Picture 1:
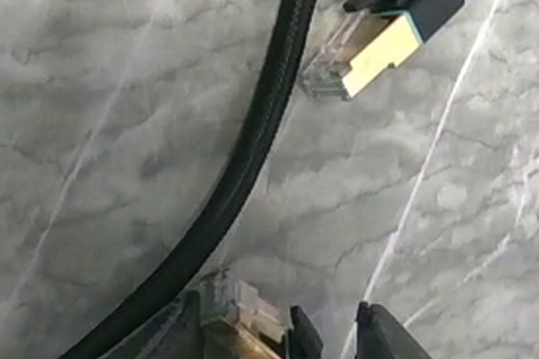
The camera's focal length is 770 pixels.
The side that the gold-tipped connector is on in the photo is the right.
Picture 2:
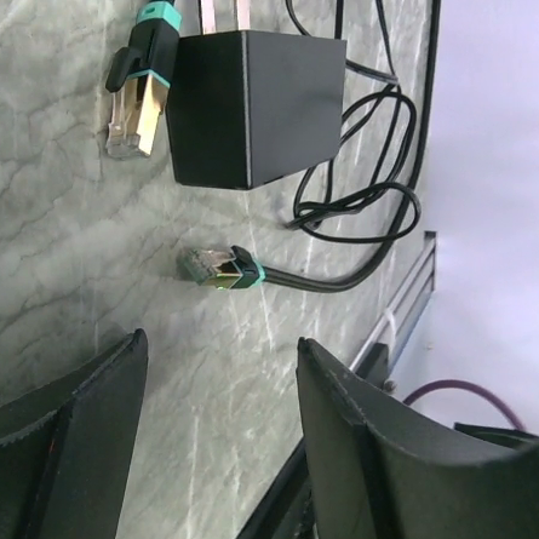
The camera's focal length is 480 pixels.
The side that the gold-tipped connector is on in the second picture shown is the left.
